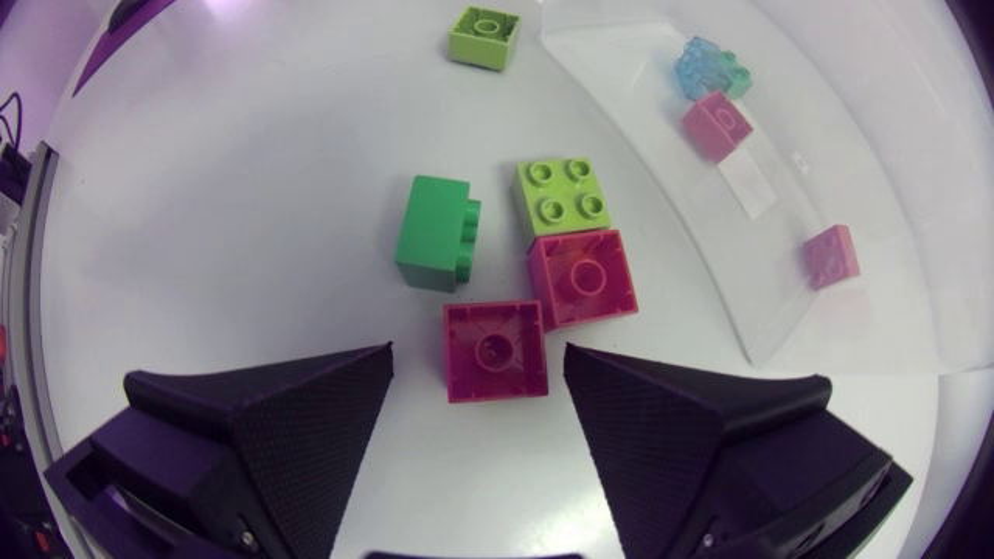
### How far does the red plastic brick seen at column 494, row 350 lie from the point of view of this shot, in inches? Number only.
4.4

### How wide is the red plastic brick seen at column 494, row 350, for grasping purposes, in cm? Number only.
3.1

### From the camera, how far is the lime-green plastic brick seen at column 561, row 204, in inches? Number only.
4.9

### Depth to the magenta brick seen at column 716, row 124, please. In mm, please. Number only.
144

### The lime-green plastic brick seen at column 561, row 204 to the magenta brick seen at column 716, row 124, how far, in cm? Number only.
10.7

